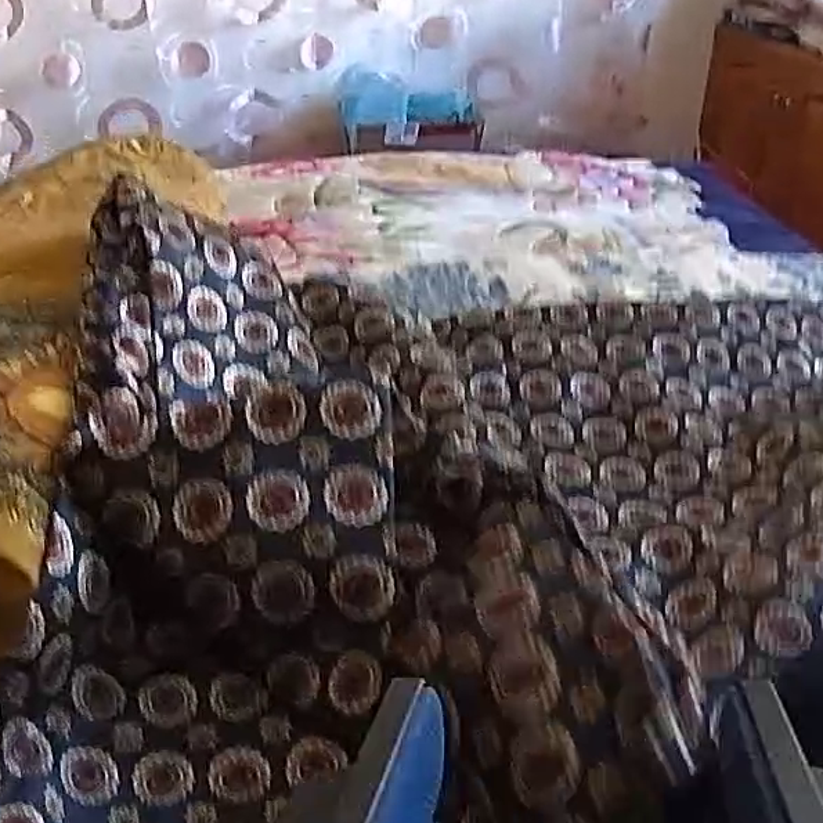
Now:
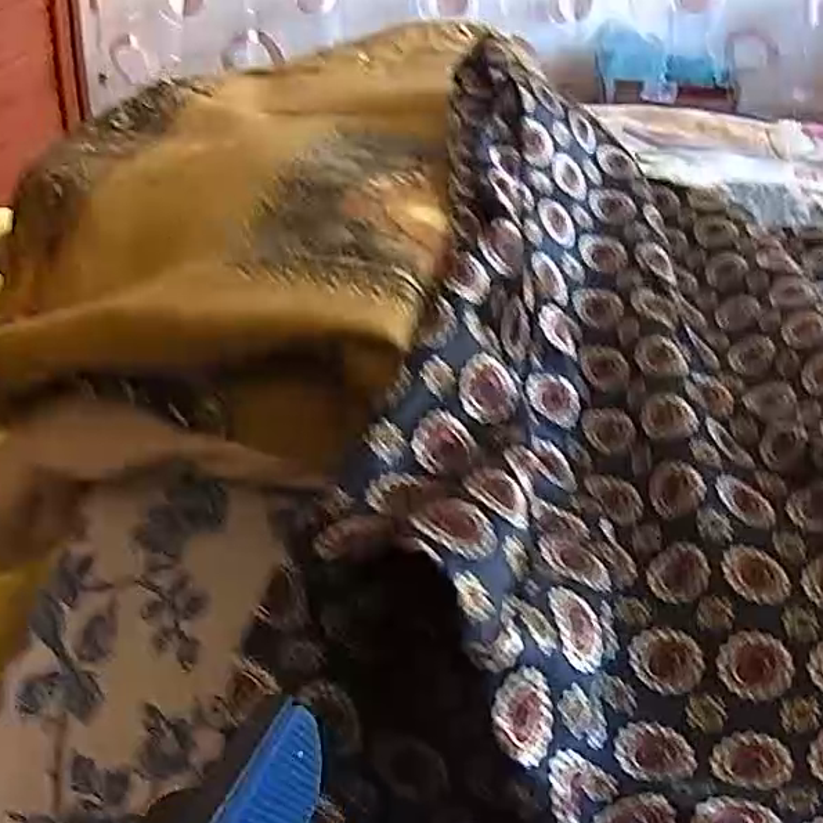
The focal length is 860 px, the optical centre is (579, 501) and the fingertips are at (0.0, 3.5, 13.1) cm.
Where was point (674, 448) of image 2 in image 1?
[312, 587]
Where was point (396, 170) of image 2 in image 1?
[30, 347]
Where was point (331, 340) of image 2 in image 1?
out of view
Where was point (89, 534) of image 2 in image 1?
out of view
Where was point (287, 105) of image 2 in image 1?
out of view
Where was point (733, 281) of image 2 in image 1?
[388, 379]
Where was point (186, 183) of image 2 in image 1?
out of view
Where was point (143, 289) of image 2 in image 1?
out of view
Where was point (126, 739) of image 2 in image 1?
out of view
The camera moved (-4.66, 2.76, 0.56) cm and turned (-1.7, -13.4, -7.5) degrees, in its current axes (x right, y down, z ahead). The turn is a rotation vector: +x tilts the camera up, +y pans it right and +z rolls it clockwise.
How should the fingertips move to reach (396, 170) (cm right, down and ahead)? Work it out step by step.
In image 1: (30, 347)
Lens distortion: too large to triangulate
Depth by eye: about 23.1 cm
Right of the camera: about -5.3 cm
Down from the camera: about -9.5 cm
Offset = (right, down, depth) - fingertips = (-5.3, -9.5, 23.1) - (0.0, 3.5, 13.1) = (-5.3, -13.0, 10.0) cm
Is that point where the fingertips would close? no
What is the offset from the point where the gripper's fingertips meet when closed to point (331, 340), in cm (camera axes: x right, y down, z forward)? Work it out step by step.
In image 1: out of view, so can't triangulate
Depth by eye: about 17.9 cm
Right of the camera: about -5.4 cm
Down from the camera: about -3.5 cm
Offset = (right, down, depth) - fingertips = (-5.4, -3.5, 17.9) - (0.0, 3.5, 13.1) = (-5.4, -7.0, 4.8) cm
Is that point where the fingertips would close? no
